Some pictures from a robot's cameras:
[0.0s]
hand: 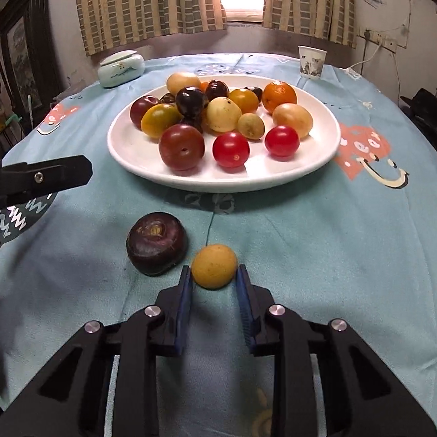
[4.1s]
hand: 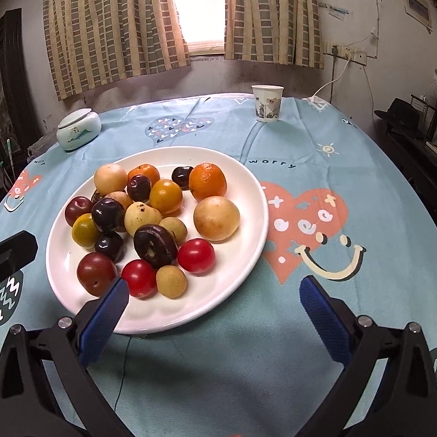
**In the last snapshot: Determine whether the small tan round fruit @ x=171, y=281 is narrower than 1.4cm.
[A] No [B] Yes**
A

